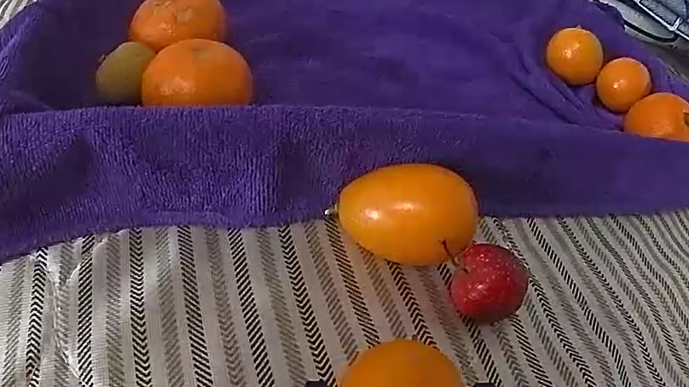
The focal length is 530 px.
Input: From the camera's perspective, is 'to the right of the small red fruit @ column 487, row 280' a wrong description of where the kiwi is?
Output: yes
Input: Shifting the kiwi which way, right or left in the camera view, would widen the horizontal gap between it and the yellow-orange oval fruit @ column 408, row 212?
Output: left
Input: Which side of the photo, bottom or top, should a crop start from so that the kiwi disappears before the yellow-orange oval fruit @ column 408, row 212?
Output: top
